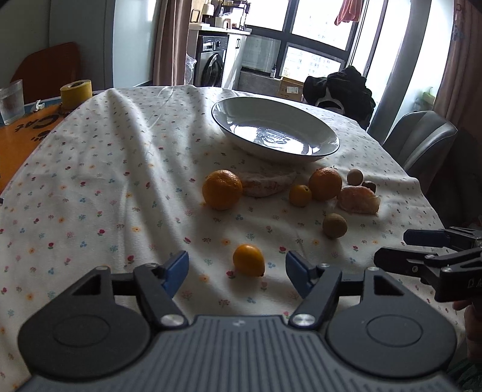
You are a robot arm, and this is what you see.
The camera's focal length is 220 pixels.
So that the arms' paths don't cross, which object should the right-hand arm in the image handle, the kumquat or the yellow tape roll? the kumquat
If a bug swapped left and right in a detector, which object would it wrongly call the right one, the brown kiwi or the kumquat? the kumquat
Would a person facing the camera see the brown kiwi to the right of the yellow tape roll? no
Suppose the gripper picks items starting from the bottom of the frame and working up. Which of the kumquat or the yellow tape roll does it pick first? the kumquat
